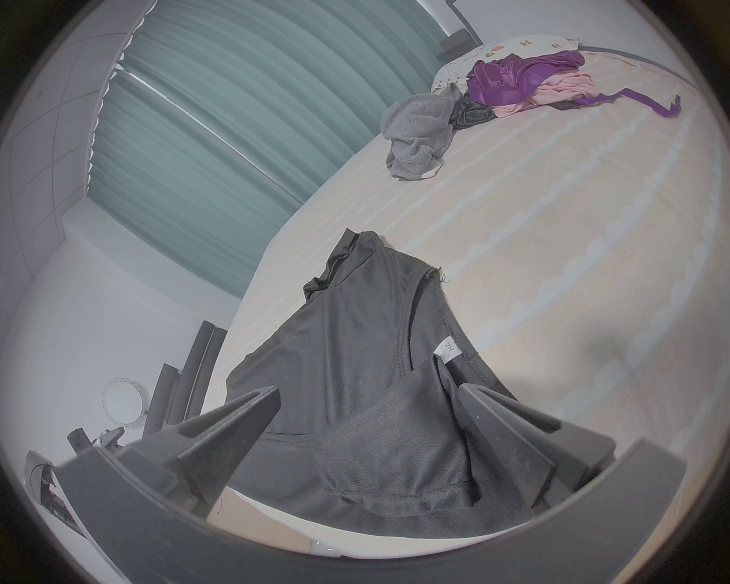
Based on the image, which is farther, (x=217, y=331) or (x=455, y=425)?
(x=217, y=331)

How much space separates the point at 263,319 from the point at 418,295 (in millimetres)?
489

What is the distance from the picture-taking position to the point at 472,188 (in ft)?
0.741

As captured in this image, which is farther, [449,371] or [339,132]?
[339,132]

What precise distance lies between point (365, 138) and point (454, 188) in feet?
4.403

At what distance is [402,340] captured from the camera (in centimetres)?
18.7

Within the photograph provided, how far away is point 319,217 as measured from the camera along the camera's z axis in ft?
2.197

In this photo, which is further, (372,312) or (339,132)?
(339,132)

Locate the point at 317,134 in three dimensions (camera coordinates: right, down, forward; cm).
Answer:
(-33.5, -111.1, 114.2)

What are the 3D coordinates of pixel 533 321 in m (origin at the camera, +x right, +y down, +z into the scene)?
(0.125, 0.022, 0.118)

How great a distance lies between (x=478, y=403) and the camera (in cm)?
7.0

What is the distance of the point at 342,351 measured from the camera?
0.771ft

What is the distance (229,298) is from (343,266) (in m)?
2.504

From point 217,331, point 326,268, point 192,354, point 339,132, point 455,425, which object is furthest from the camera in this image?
point 217,331

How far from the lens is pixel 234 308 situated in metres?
2.191

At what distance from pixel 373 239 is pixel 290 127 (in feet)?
4.715

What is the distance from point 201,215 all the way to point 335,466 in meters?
2.218

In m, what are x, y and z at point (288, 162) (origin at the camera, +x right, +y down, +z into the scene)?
(-0.579, -0.975, 1.267)

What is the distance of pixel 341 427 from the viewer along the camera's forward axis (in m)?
0.170

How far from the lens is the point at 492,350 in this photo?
0.131m

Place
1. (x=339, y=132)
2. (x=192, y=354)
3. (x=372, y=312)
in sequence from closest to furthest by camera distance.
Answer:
1. (x=372, y=312)
2. (x=339, y=132)
3. (x=192, y=354)

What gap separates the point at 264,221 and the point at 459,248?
1858mm

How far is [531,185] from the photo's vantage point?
0.163 meters
